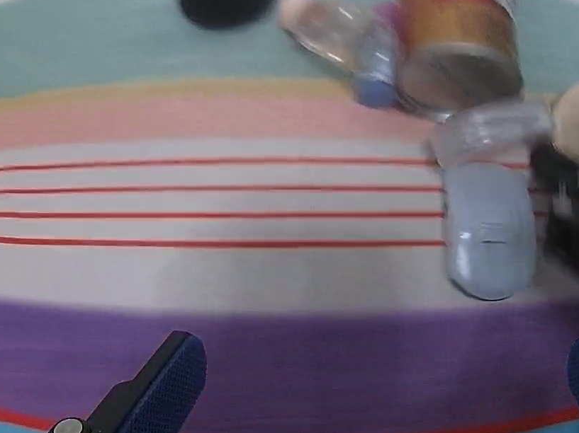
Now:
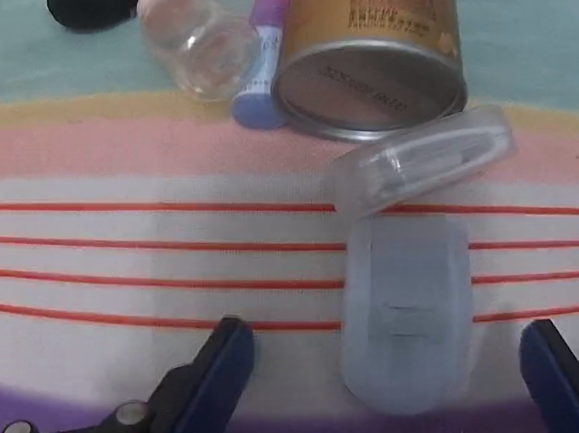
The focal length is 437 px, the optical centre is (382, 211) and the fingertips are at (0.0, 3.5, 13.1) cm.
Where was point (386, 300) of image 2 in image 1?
[478, 219]
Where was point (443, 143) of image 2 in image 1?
[509, 117]
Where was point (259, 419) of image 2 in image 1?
[395, 312]
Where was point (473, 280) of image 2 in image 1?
[530, 210]
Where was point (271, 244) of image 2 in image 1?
[392, 187]
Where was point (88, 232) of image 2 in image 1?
[246, 181]
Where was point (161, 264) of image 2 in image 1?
[309, 204]
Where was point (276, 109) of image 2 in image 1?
[393, 93]
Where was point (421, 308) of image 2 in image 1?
[500, 224]
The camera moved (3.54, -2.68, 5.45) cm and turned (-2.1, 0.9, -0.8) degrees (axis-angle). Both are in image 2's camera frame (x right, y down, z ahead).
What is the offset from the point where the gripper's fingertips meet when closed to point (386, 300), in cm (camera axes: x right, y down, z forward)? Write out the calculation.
Match in image 1: (478, 219)
Lens distortion: small
Corrected for the turn = (478, 219) rotated by (2.1, -0.9, 0.8) degrees = (471, 204)
Parallax in y = 204 - 300 = -96 px
Pixels from centre = 204 - 211 = -7 px
Depth = (focal length * move down - pixels from centre * move ahead) / parallax = (437 * (-2.68) - (-7) * 5.45) / (-96) = (-1171.16 - (-38.15)) / (-96) = -1133.01 / (-96) = 11.8 cm
Right of the camera = (x - centre x) * depth / focal length = (386 - 382) * 11.8 / 437 = 0.1 cm
Down from the camera = (y - centre y) * depth / focal length = (300 - 211) * 11.8 / 437 = 2.4 cm
Offset = (right, down, depth) - fingertips = (0.1, 2.4, 11.8) - (0.0, 3.5, 13.1) = (0.1, -1.1, -1.3) cm
Between the fingers? maybe
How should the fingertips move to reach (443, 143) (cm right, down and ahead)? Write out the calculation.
Match in image 1: (509, 117)
Lens distortion: too large to triangulate
Estimated depth ~ 12.6 cm
Right of the camera = (x - centre x) * depth / focal length = (443 - 382) * 12.6 / 437 = 1.8 cm
Down from the camera = (y - centre y) * depth / focal length = (143 - 211) * 12.6 / 437 = -2.0 cm
Offset = (right, down, depth) - fingertips = (1.8, -2.0, 12.6) - (0.0, 3.5, 13.1) = (1.8, -5.5, -0.5) cm
Between the fingers? no
